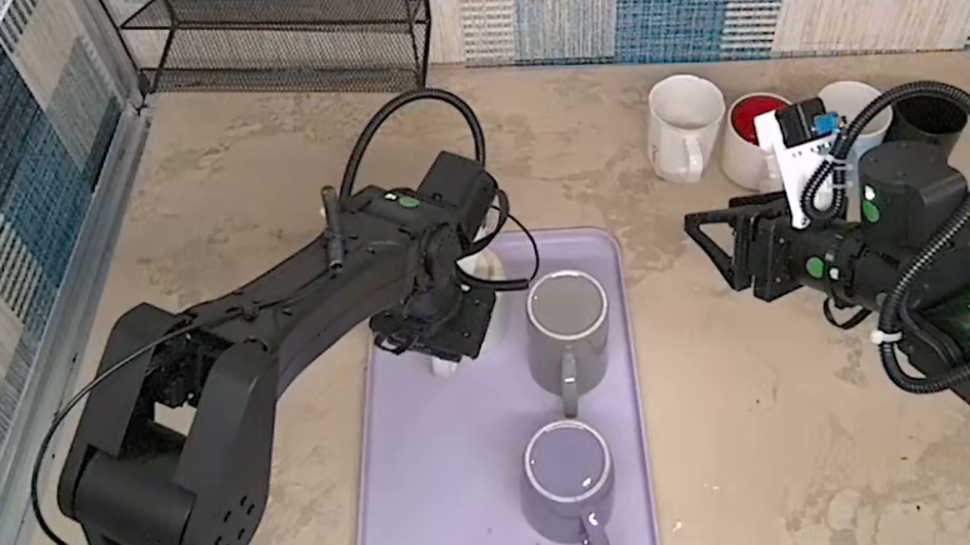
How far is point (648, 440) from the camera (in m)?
0.907
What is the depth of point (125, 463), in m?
0.498
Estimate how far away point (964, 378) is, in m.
0.575
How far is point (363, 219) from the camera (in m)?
0.667
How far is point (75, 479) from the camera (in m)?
0.501
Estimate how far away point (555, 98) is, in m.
1.204
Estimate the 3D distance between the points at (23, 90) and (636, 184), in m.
0.687
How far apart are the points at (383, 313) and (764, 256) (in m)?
0.347
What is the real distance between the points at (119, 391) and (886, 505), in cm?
68.8
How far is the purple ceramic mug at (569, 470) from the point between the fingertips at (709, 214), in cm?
24.9
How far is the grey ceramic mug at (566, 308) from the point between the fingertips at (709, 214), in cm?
16.9
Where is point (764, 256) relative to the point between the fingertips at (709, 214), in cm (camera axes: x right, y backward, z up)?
2.5, 9.9, -2.6
